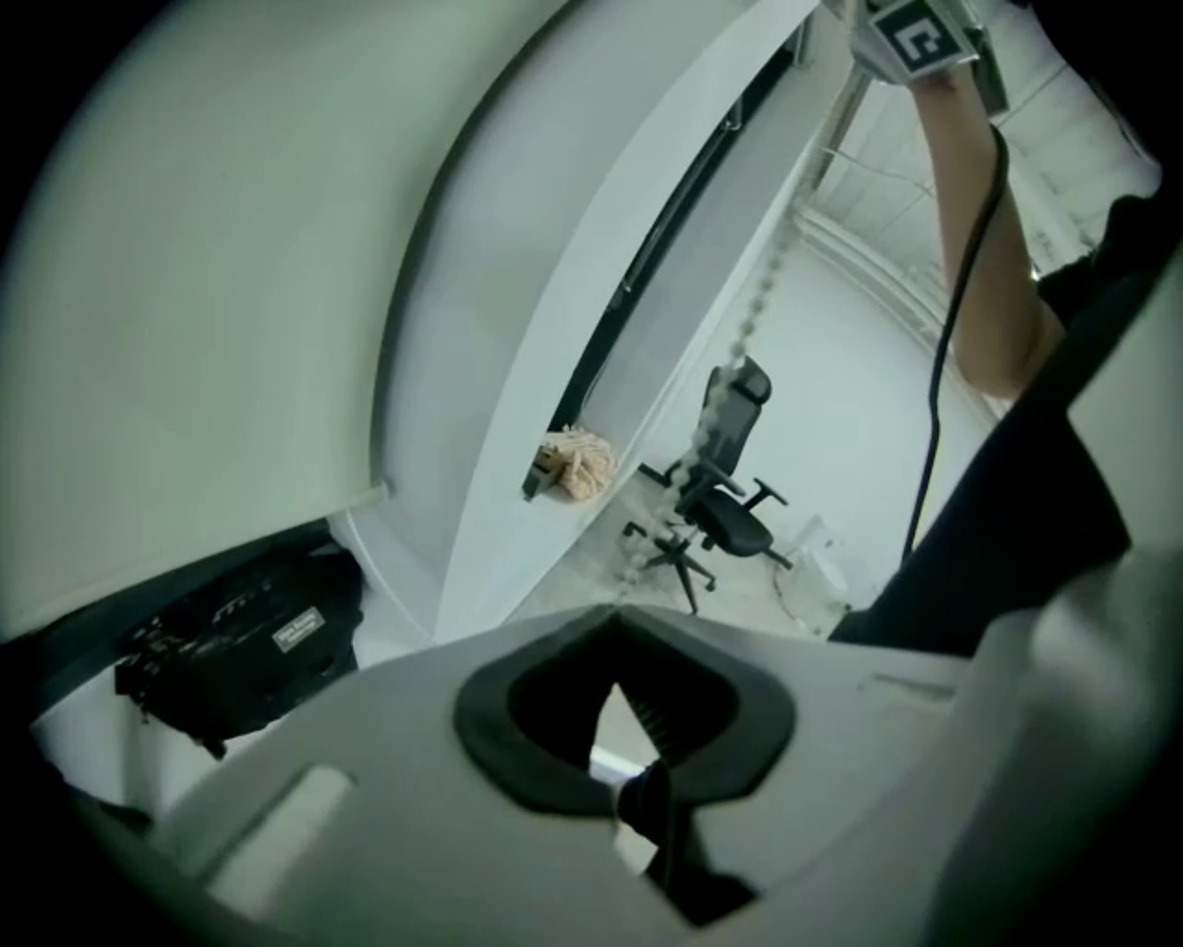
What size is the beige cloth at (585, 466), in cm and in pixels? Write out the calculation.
True size: about 23.4 cm
Edge pixels: (566, 427), (599, 493)
Apparent size = sqrt((599 - 566)^2 + (493 - 427)^2) = 74 px
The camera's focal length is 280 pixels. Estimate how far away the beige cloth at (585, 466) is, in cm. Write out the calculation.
Distance = focal length * true size / apparent size = 280 * 23.4 / 74 = 88.5 cm
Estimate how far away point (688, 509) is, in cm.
113.2
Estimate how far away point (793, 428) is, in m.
1.972
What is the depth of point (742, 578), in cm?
181.3
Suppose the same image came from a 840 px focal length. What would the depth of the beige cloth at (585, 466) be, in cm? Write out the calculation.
Distance = focal length * true size / apparent size = 840 * 23.4 / 74 = 265.6 cm
